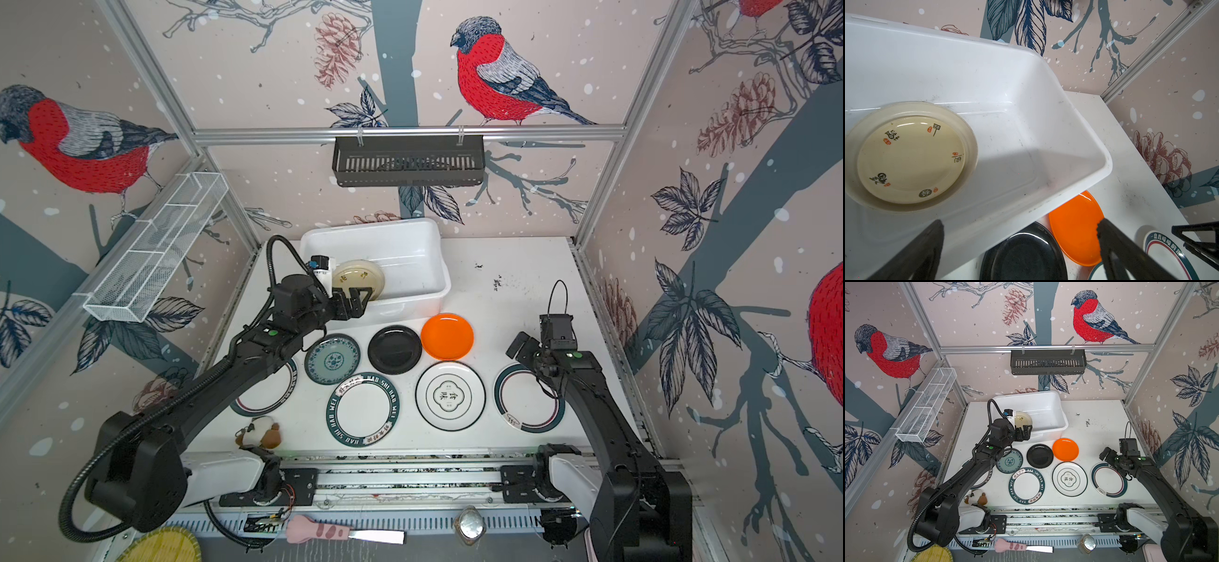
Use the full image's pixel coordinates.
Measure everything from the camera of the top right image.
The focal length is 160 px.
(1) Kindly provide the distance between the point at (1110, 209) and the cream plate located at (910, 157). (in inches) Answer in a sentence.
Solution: That's roughly 18.6 inches.
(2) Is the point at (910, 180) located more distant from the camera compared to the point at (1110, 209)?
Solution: No
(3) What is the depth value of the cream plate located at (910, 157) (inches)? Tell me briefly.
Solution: About 10.1 inches.
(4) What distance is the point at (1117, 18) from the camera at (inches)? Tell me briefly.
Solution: 20.0 inches, roughly.
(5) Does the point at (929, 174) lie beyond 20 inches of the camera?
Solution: No
